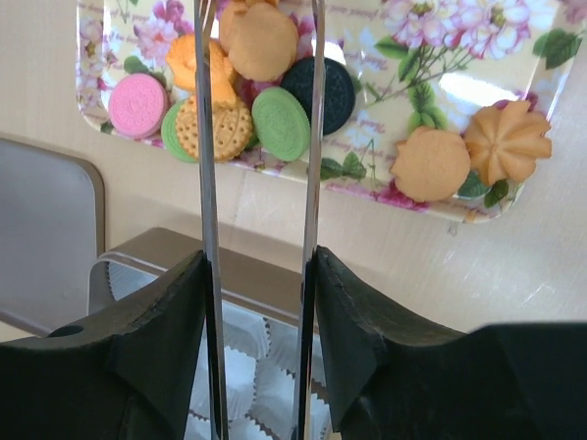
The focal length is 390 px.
Prompt: What is the separation between the fingertips and the floral tray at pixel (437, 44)?
Response: 154 millimeters.

Prompt: Is the orange flower-shaped cookie at pixel (505, 140) positioned less than 260 millimeters from the arm's fingertips? Answer yes or no.
Response: Yes.

Prompt: Would the gripper still be short of the round orange cookie at pixel (431, 167) after advancing 200 millimeters in the direction it points? Answer yes or no.
Response: No.

Prompt: hmm, the round orange cookie at pixel (431, 167)... left of my hand or right?
Response: Right.

